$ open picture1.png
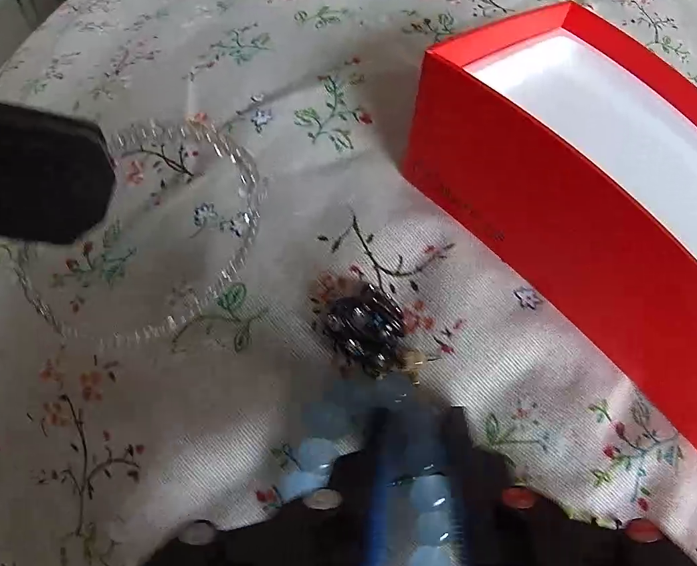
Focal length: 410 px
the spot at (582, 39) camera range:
13.0 centimeters
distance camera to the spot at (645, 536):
5.1 centimeters
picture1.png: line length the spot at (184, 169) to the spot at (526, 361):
14.4 centimeters
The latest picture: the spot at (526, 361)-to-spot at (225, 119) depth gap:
4.4 centimeters
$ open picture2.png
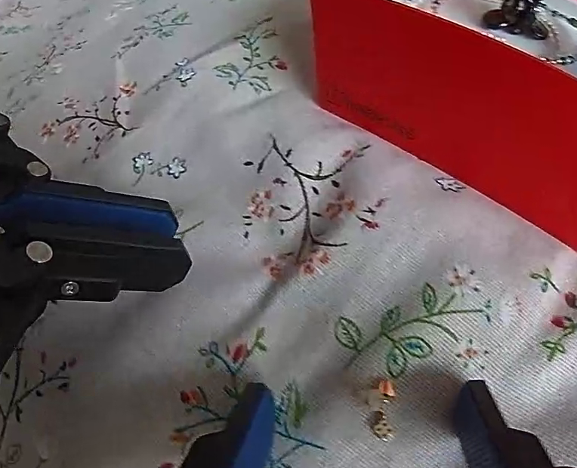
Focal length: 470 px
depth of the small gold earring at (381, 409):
11.2 centimeters
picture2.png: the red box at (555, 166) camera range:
11.4 centimeters
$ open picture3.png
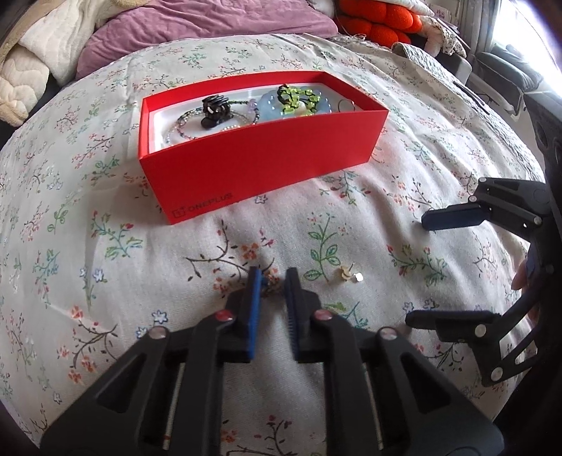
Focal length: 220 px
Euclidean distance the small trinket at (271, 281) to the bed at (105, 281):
10.3 centimeters
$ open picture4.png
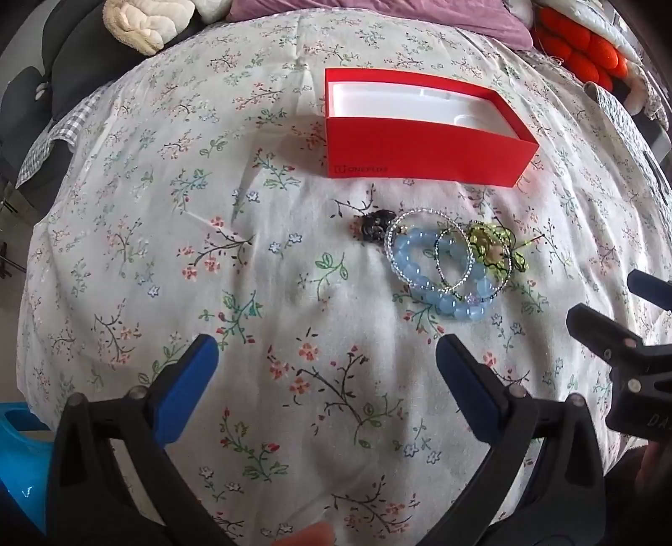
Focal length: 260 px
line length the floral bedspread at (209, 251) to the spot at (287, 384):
10.3 centimeters
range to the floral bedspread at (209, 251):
16.9 centimeters
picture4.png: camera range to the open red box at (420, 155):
17.0 centimeters
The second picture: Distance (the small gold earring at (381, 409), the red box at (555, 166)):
8.3 centimeters
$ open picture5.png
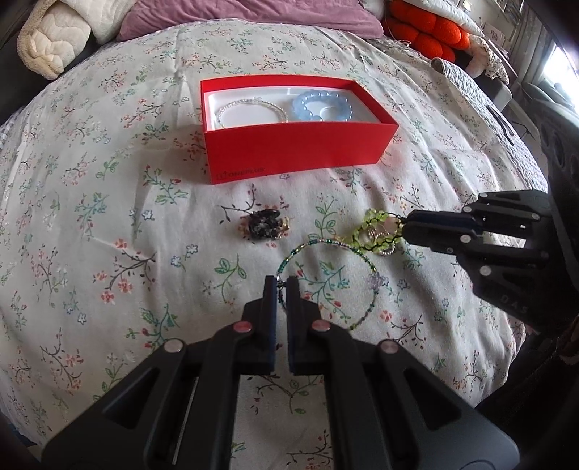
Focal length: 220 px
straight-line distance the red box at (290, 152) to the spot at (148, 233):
13.0 centimeters
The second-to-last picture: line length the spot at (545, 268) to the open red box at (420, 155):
13.8 centimeters
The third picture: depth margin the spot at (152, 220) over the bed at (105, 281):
3.0 centimeters
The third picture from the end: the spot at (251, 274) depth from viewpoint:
10.9 centimeters
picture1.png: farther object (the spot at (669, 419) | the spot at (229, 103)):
The spot at (229, 103)
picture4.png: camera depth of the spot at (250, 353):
14.2 centimeters
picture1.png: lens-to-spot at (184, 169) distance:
15.1 centimeters
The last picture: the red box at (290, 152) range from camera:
17.6 centimeters
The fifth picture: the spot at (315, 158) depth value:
19.2 centimeters
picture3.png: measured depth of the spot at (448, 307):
10.2 centimeters
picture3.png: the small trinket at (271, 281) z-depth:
11.7 centimeters
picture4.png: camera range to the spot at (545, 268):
15.2 centimeters
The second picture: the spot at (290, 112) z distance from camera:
17.8 centimeters
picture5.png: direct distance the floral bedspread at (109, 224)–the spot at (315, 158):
19.0 centimeters
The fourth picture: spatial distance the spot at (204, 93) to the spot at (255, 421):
36.5 centimeters
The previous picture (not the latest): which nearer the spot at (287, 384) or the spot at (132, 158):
The spot at (287, 384)
